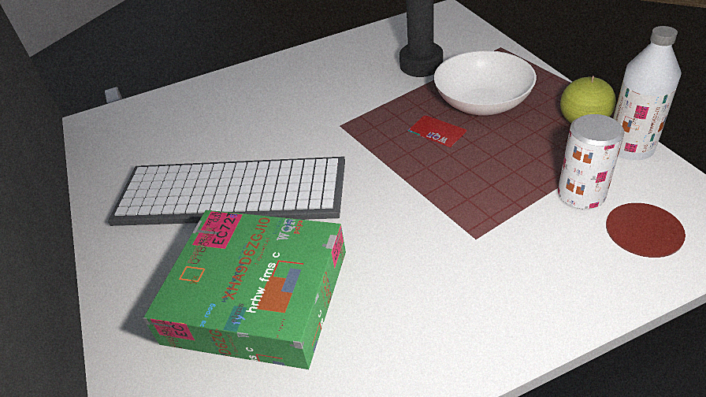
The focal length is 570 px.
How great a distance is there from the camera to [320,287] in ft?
2.244

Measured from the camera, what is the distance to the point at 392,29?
1242 millimetres

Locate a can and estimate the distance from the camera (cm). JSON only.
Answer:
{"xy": [589, 161], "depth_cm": 74.1}

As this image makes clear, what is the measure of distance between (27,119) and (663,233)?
92.9cm

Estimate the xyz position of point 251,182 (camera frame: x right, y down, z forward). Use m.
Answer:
(-0.159, -0.025, 0.896)

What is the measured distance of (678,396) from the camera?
1376 mm

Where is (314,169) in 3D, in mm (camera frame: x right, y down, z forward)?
(-61, -46, 907)

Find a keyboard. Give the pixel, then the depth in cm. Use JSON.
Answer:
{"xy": [232, 191], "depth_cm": 88.6}

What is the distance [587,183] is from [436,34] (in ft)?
1.857

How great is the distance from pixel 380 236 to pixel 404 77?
1.357 feet

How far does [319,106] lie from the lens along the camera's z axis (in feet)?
3.469

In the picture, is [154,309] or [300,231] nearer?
[154,309]

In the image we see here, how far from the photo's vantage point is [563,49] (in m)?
2.548

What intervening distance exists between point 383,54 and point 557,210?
52.9 centimetres

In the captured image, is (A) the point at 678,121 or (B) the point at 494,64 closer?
(B) the point at 494,64

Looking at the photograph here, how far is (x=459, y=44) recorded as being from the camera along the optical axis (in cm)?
116.7

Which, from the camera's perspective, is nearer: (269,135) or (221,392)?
(221,392)

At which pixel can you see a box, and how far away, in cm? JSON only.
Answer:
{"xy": [250, 288], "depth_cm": 68.9}

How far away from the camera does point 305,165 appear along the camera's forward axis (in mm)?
913

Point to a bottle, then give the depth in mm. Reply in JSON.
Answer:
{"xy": [648, 94], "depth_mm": 787}

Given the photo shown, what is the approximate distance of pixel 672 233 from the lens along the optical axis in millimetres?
753
